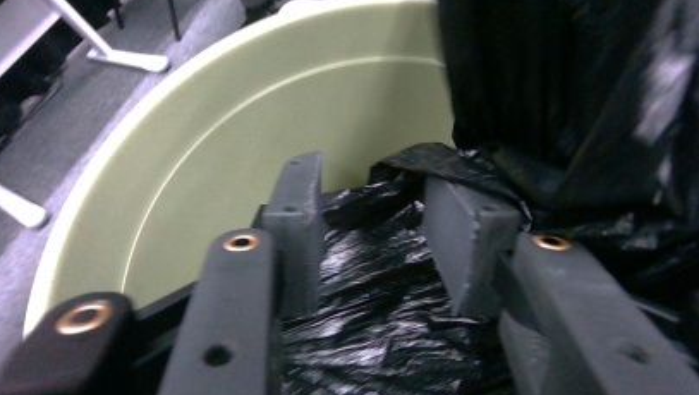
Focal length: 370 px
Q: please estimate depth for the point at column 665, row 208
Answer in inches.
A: Roughly 3.1 inches
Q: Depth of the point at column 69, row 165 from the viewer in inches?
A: Roughly 57.3 inches
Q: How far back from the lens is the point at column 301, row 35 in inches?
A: Roughly 7.2 inches
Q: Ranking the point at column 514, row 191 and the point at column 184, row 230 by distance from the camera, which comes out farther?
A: The point at column 184, row 230
